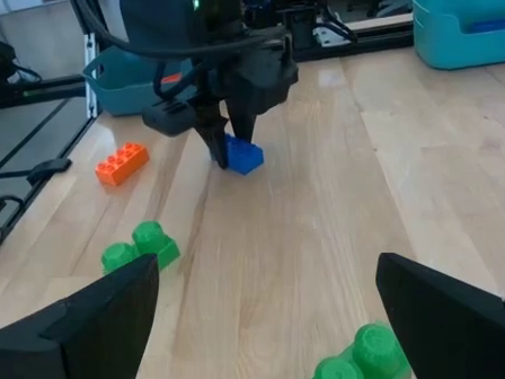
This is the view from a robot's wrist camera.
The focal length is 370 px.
| the small green block at [154, 243] z distance from camera | 0.308 metres. |
| required lateral move for the small green block at [154, 243] | Left. |
| the orange block at [116, 168] left-right relation to gripper | Left. |
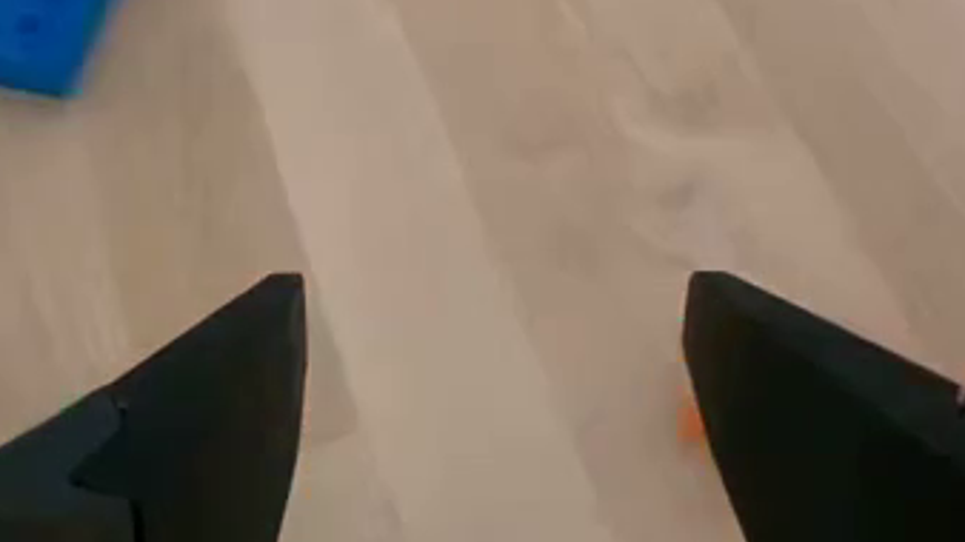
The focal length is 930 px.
| the blue two-by-four studded plastic brick at [32, 12] z distance from camera | 0.238 metres. |
| required lateral move for the blue two-by-four studded plastic brick at [32, 12] | Left. |
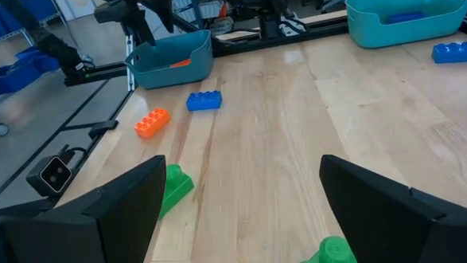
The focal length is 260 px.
| the green block at [179, 182] z distance from camera | 0.318 metres. |
| required lateral move for the green block at [179, 182] | Left. |
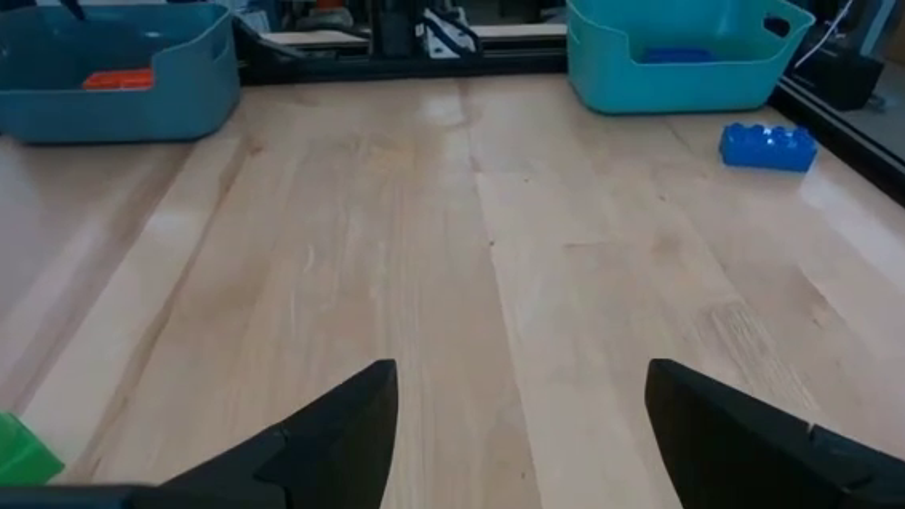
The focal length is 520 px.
| the blue block at [755, 146] z distance from camera | 0.390 metres. |
| required lateral move for the blue block at [755, 146] | Right. |
